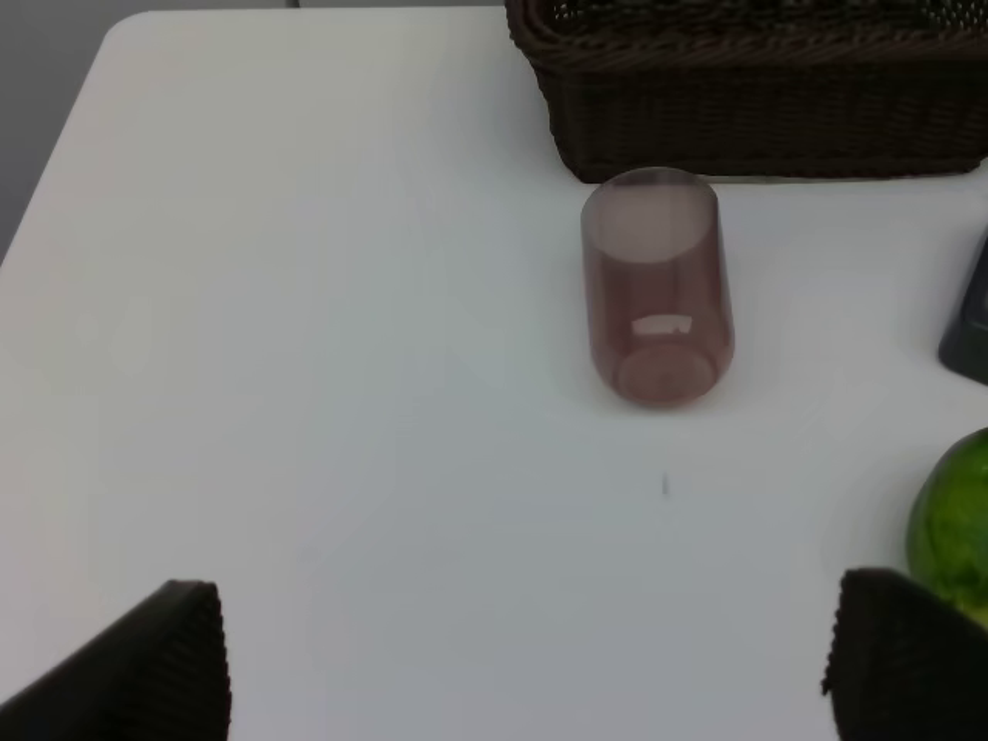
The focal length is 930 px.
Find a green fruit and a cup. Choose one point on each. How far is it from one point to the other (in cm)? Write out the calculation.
Green fruit: pixel (956, 527), depth ≈ 33.4 cm
Cup: pixel (652, 287), depth ≈ 39.6 cm
Difference across the image ≈ 13.3 cm
Depth difference = 39.6 - 33.4 = 6.2 cm
Total distance = √(difference across the image² + depth difference²) = √(13.3² + 6.2²) = 14.7 cm
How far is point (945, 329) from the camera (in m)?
0.449
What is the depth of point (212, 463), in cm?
41.2
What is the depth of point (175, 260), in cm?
48.9
